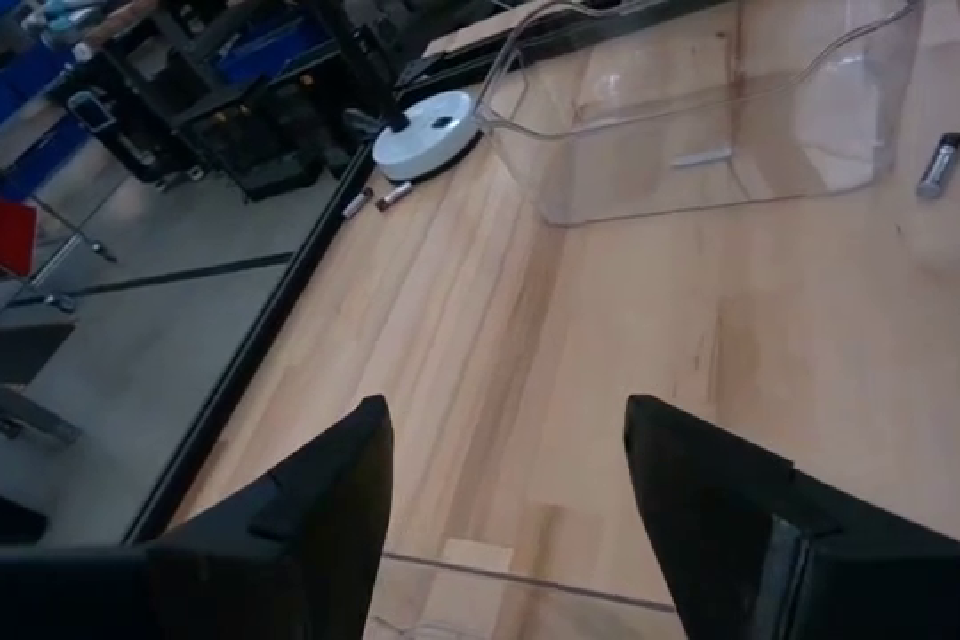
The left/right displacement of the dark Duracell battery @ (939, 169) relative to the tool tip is 26.1 cm to the right.
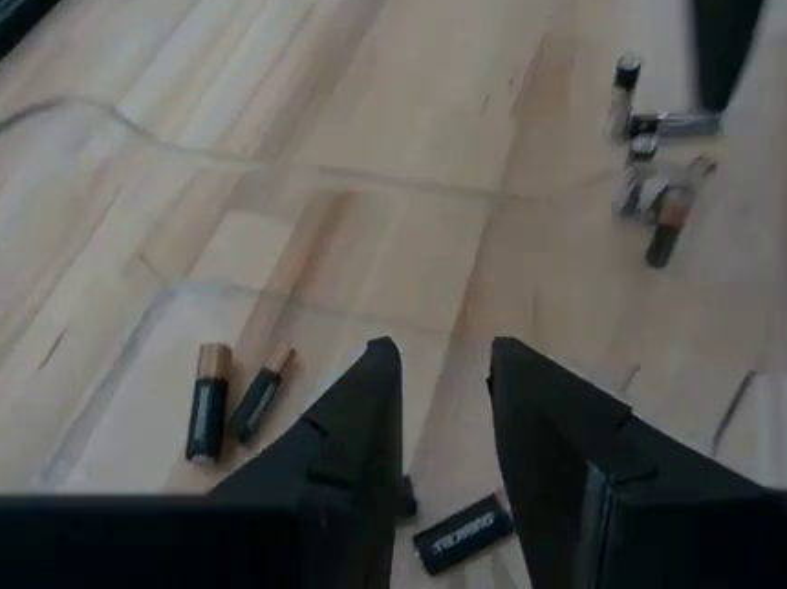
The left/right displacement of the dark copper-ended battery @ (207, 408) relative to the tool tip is 8.0 cm to the left.
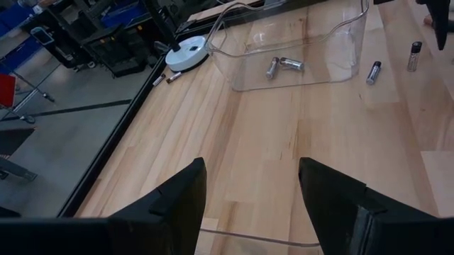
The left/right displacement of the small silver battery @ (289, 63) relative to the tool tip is 8.6 cm to the right.
